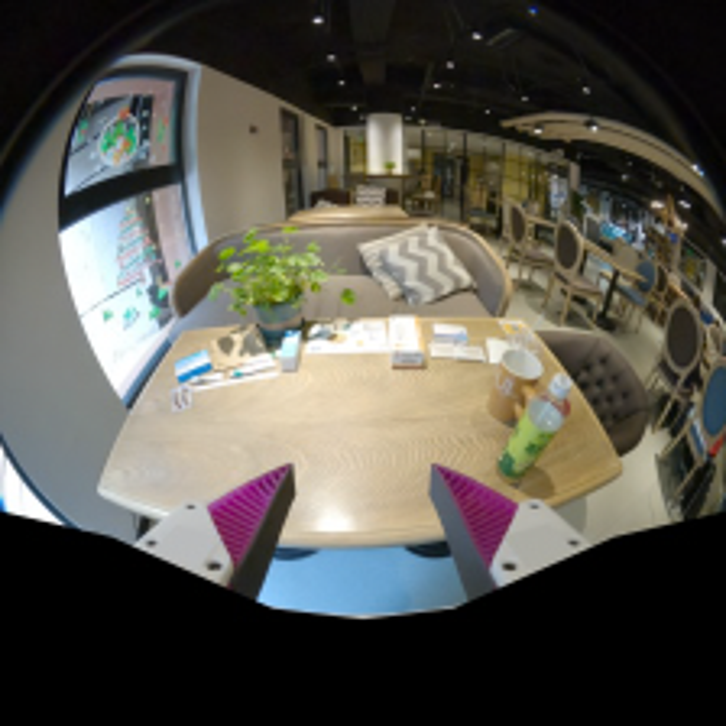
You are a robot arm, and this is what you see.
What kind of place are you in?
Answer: A café or restaurant seating area
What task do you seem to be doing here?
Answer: Handling items on a table
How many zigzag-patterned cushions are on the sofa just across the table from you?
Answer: There is one zigzag-patterned cushion on that sofa.
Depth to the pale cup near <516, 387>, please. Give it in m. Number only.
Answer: 0.462
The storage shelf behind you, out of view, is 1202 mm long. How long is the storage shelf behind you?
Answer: 1202 mm
